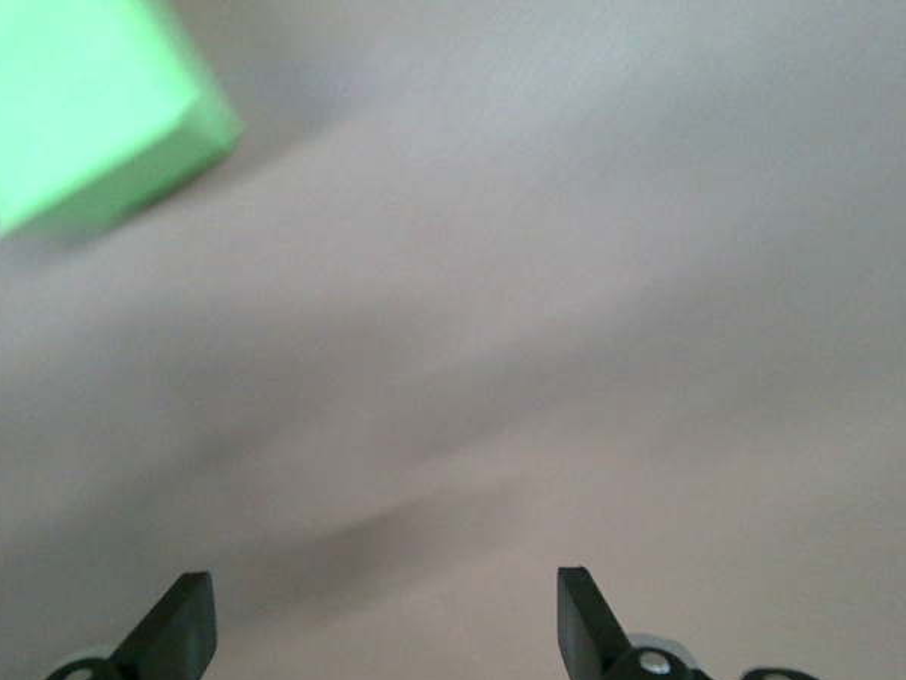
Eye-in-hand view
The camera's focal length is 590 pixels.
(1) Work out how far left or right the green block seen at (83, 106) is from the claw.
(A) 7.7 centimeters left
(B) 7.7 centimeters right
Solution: A
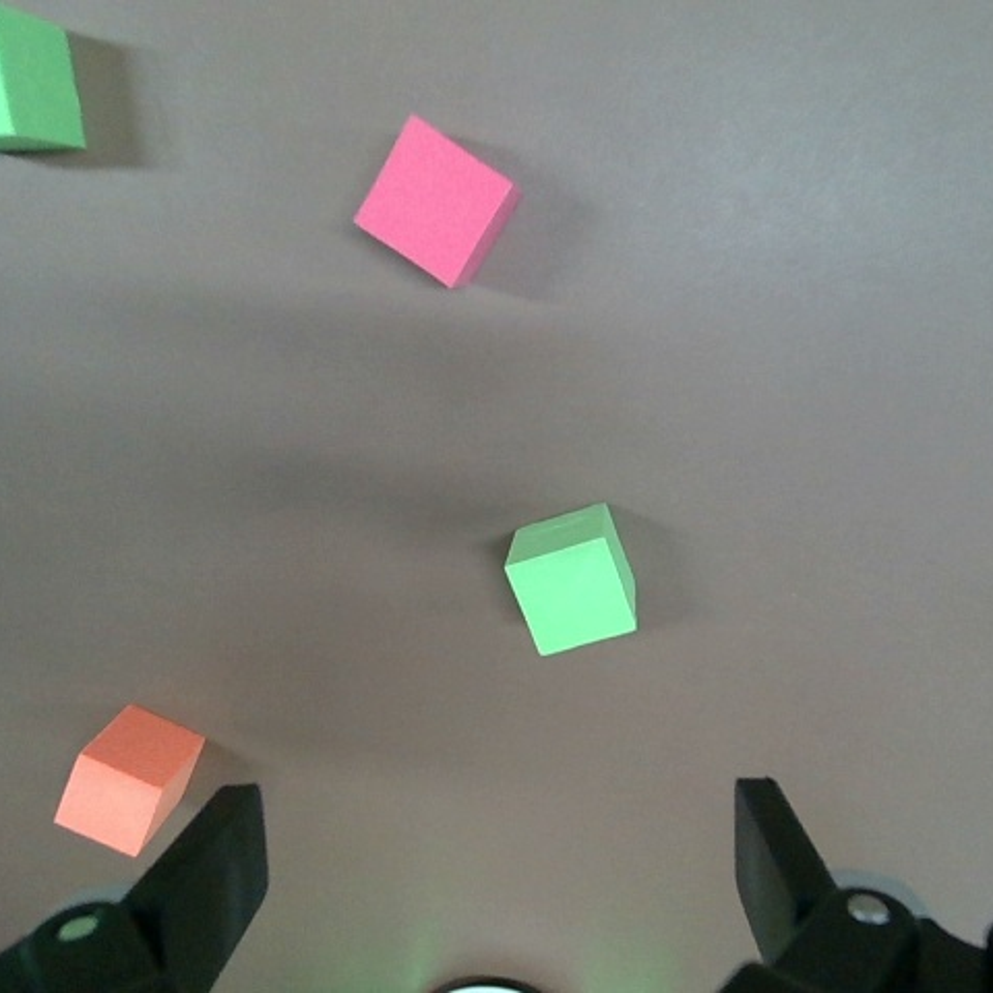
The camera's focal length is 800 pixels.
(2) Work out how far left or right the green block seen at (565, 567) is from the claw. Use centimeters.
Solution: 1.9 centimeters right.
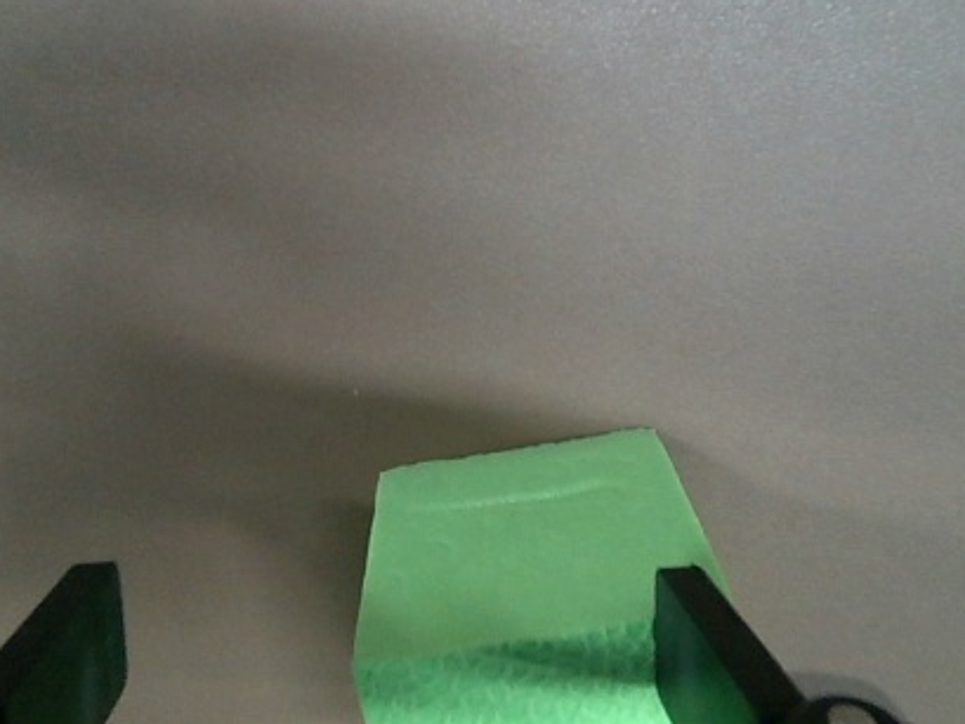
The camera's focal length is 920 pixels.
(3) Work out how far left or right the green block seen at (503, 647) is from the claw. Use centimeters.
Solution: 1.8 centimeters right.
